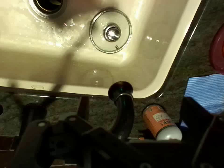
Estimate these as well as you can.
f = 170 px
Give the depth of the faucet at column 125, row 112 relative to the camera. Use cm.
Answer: 18.7 cm
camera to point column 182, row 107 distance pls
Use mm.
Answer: 163 mm
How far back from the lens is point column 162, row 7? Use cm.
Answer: 54.1 cm
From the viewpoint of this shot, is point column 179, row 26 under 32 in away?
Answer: Yep
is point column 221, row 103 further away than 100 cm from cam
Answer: Nope
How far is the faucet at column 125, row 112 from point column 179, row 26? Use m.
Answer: 0.398 m
